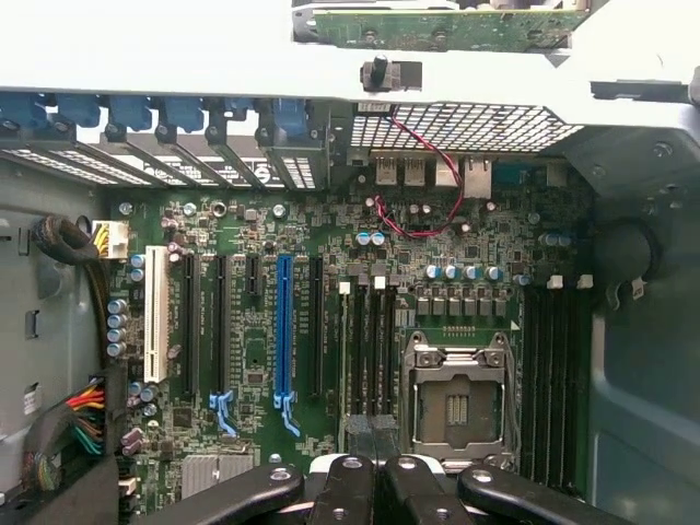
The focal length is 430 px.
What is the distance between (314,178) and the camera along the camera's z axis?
245 millimetres

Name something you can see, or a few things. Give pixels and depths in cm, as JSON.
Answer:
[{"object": "motherboard", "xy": [458, 235], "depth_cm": 29.3}]

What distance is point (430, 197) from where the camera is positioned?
11.49 inches

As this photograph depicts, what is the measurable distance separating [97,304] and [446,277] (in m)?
0.231

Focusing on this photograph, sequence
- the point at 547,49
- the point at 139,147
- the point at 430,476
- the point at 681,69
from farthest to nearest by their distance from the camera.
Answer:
1. the point at 547,49
2. the point at 139,147
3. the point at 681,69
4. the point at 430,476

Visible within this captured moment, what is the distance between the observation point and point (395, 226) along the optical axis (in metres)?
0.291

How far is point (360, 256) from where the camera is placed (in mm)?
291

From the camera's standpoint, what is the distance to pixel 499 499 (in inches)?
3.32

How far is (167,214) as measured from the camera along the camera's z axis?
0.942 feet

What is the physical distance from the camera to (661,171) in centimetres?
19.3

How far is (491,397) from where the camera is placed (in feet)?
0.960

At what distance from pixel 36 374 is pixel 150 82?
0.599ft

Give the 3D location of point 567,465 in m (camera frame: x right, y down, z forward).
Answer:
(0.150, 0.136, 0.294)

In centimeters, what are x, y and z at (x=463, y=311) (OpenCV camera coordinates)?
(7.7, 2.9, 29.0)

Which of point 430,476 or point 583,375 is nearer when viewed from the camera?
point 430,476

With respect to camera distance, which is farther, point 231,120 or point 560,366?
point 560,366

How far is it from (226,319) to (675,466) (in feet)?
0.883

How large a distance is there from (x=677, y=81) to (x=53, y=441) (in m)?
0.325
